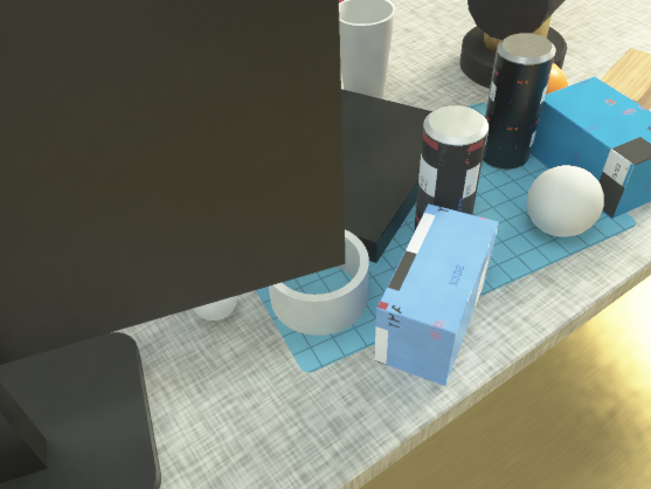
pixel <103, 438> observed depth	0.484 m
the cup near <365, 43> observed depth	0.727 m
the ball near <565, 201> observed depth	0.581 m
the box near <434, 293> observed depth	0.490 m
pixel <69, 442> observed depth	0.482 m
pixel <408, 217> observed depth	0.654 m
